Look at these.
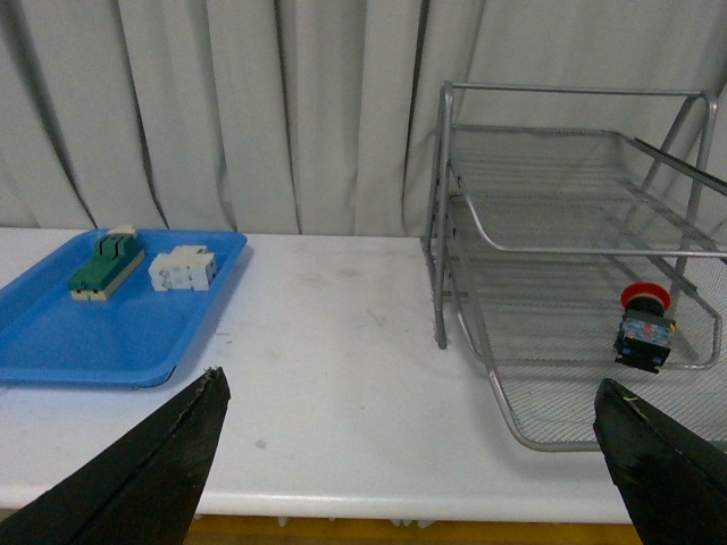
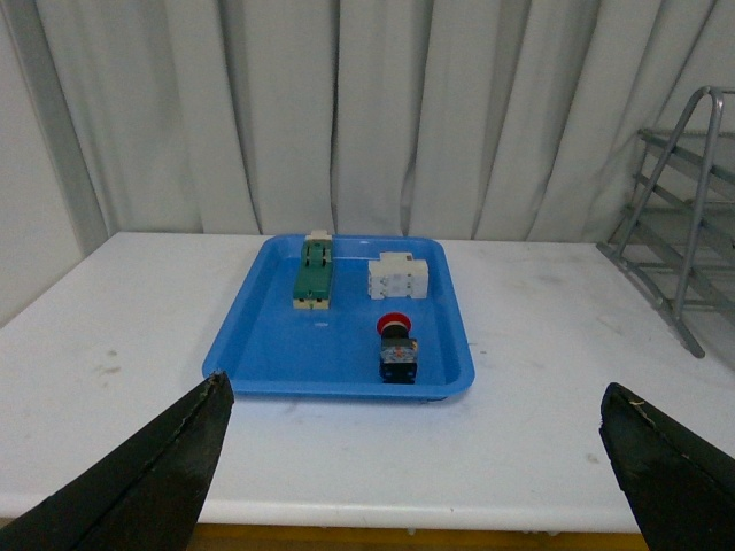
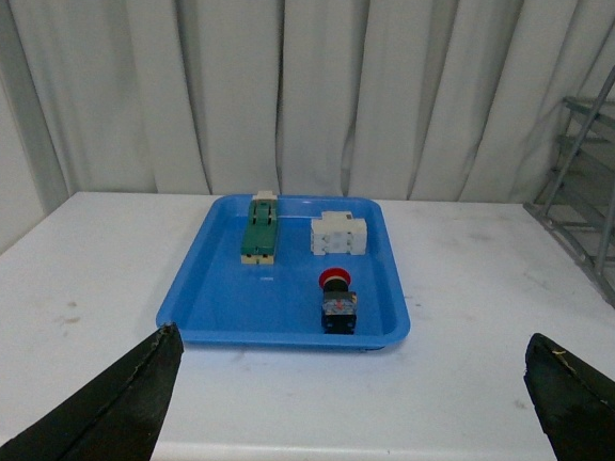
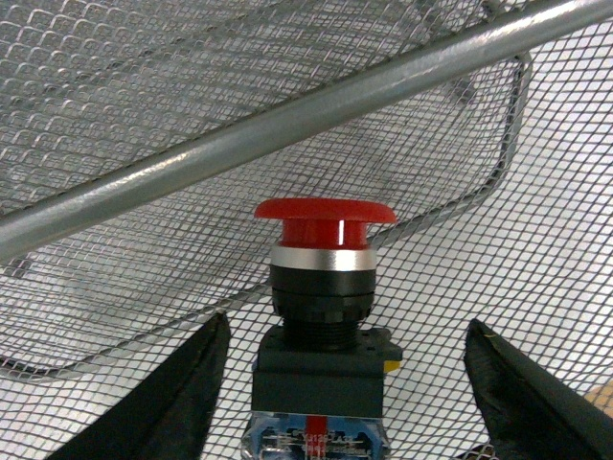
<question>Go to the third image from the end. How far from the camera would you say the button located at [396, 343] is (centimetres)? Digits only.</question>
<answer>46.6</answer>
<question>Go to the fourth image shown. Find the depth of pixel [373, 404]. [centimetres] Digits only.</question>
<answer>9.5</answer>
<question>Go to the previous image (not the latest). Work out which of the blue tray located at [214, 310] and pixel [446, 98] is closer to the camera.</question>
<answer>blue tray located at [214, 310]</answer>
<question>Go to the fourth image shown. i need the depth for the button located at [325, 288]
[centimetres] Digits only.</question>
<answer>9.7</answer>
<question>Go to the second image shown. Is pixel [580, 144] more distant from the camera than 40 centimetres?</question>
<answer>Yes</answer>
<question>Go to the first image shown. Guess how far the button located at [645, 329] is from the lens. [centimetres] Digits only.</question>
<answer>35.6</answer>
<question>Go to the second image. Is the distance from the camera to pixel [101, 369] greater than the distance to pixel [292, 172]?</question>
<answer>No</answer>
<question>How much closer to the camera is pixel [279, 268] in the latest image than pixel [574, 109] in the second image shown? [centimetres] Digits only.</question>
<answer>51.9</answer>
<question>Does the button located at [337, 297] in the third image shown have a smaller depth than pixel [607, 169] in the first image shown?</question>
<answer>Yes</answer>
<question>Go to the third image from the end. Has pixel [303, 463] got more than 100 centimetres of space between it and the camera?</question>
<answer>No</answer>
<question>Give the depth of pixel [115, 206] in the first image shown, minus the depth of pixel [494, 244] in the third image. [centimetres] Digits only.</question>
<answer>10.3</answer>
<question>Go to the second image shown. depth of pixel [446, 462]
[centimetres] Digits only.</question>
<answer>39.1</answer>
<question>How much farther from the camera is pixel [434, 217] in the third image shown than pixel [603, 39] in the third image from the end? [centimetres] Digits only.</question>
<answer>13.0</answer>
